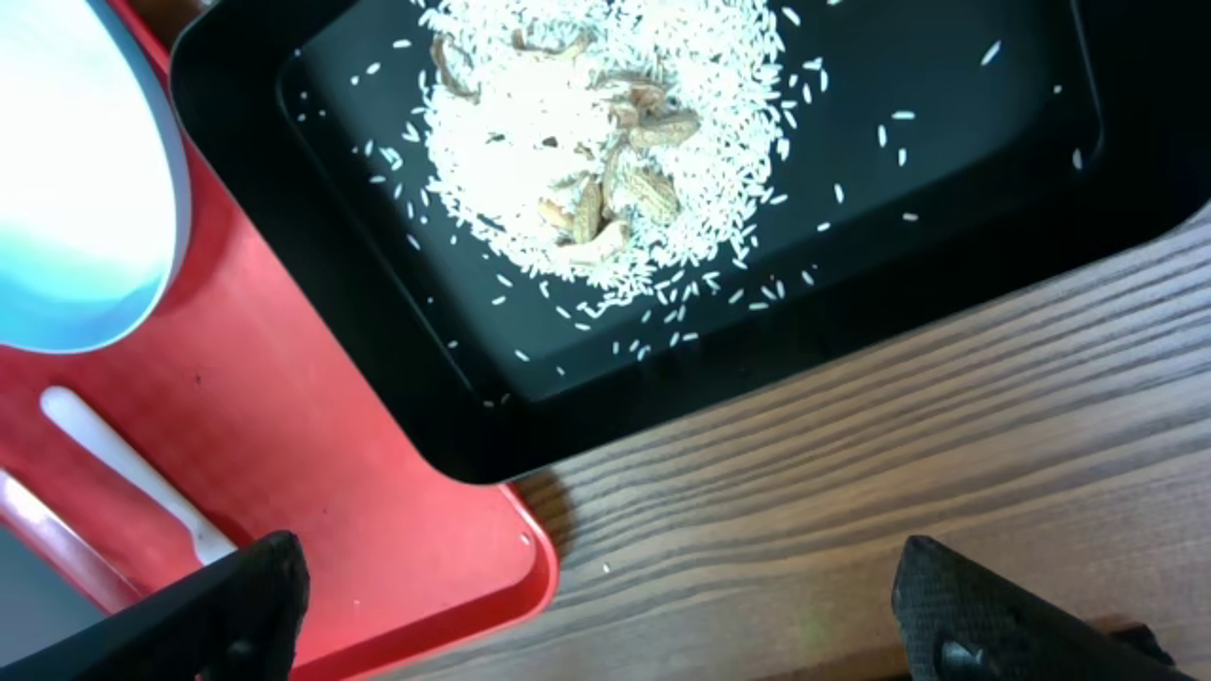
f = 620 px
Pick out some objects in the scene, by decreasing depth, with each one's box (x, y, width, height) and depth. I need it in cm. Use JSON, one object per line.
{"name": "white plastic spoon", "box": [40, 386, 197, 180], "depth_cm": 31.5}
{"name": "red plastic tray", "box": [0, 151, 558, 528], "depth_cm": 29.8}
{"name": "light blue bowl", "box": [0, 0, 191, 354], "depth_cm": 26.4}
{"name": "brown dried pod", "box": [560, 221, 72, 44], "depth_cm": 22.8}
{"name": "brown dried pod", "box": [571, 182, 31, 62], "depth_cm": 22.4}
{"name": "brown dried pod", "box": [623, 168, 58, 57], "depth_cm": 21.8}
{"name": "brown dried pod", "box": [602, 144, 22, 74], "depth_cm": 21.6}
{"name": "white rice pile", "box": [420, 0, 363, 305], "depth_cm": 20.8}
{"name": "brown dried pod", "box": [628, 112, 72, 37], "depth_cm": 20.6}
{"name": "brown dried pod", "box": [594, 72, 64, 24], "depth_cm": 20.3}
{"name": "black baking tray", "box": [170, 0, 1041, 484], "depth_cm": 20.2}

